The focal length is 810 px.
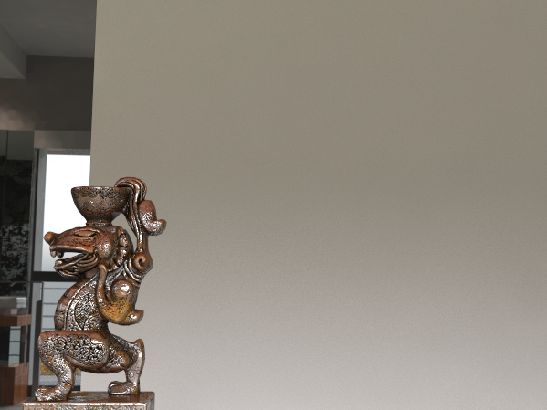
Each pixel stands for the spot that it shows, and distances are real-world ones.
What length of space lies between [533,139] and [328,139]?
0.74 metres

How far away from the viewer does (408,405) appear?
2.75m

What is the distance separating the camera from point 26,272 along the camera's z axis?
2.73 m

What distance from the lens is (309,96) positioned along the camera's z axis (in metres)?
2.85

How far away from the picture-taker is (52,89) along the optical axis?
2.80 m

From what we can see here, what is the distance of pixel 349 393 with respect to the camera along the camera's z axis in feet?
9.01

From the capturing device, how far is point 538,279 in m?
2.82

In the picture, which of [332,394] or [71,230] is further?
[332,394]

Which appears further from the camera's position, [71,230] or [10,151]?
[10,151]

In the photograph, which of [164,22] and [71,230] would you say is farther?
[164,22]

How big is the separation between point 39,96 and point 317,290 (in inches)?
45.7

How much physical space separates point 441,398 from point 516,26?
1.36 meters

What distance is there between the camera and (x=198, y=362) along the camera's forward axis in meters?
2.73

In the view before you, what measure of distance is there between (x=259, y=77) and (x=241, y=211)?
48cm

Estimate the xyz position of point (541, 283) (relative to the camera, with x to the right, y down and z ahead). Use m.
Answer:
(0.95, 0.28, 2.82)

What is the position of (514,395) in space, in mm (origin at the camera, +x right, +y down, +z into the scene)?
(833, 660, 2776)

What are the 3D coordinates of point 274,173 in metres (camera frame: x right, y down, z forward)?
(0.00, -0.11, 2.81)

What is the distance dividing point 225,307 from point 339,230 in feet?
1.55

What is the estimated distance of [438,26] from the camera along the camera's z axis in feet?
9.53

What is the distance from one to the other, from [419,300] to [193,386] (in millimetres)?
825

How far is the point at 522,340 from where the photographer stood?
9.18 ft
